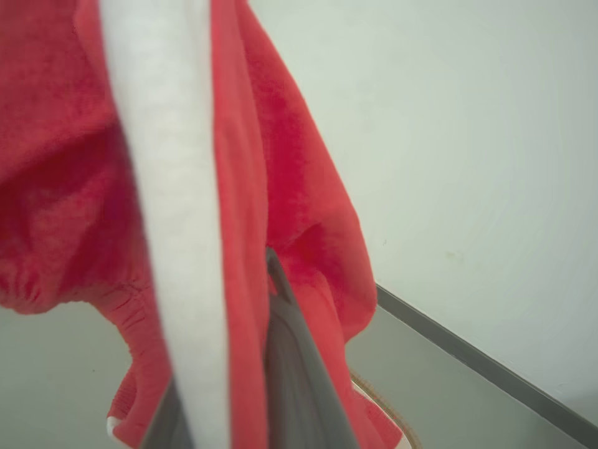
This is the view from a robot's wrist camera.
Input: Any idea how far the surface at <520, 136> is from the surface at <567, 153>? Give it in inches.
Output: Close to 2.4 in.
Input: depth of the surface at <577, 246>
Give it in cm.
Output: Looks like 45.4 cm.
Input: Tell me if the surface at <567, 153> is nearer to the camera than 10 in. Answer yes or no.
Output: No
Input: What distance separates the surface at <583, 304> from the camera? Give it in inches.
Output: It's 18.3 in away.
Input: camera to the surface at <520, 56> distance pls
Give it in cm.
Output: The depth is 44.6 cm.
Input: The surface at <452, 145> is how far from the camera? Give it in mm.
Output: 539 mm or so.
